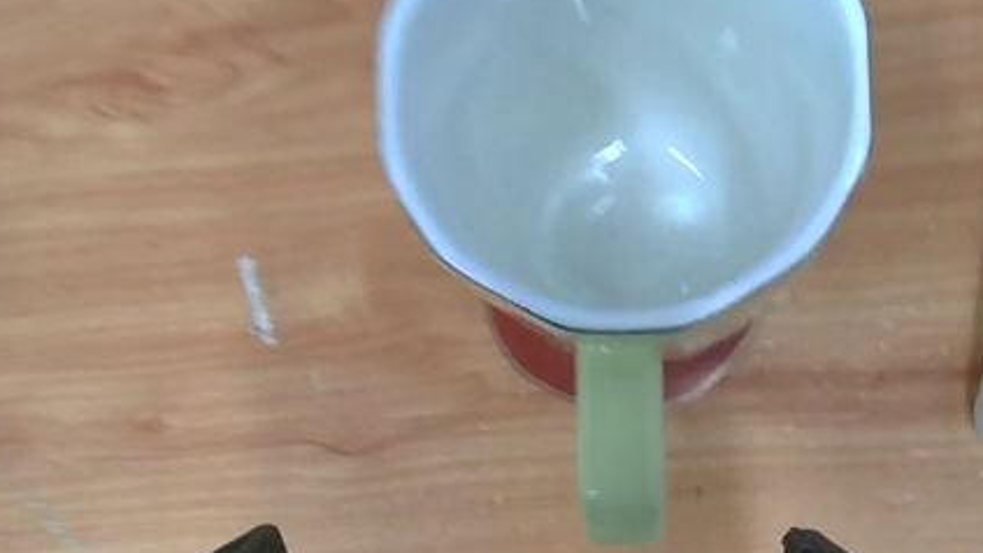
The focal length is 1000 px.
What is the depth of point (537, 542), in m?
0.279
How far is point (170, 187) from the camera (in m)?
0.293
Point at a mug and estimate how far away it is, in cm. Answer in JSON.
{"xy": [623, 87], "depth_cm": 18.8}
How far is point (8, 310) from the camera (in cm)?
29.5
